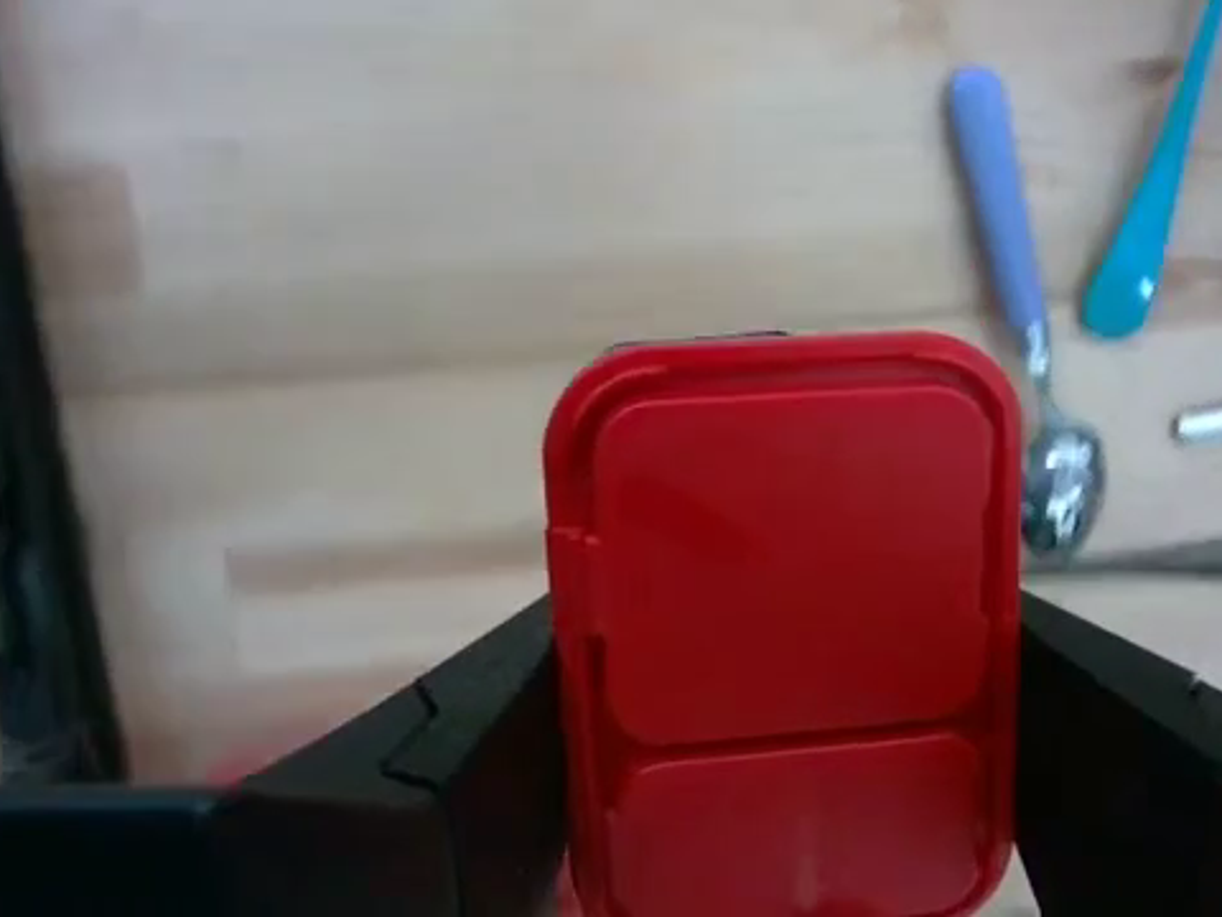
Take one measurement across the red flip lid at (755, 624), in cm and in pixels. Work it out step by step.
True size ≈ 4.6 cm
Edge pixels: (553, 624), (1017, 624)
Size in the image = 1017 - 553 = 464 px
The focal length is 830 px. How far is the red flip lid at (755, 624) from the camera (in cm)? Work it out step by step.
Distance from the camera = focal length · true size / size in the image = 830 · 4.6 / 464 = 8.2 cm
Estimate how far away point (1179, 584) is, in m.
0.290
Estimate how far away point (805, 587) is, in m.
0.079
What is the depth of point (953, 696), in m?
0.083
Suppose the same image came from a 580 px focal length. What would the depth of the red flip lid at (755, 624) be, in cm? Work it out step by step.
Distance from the camera = focal length · true size / size in the image = 580 · 4.6 / 464 = 5.8 cm
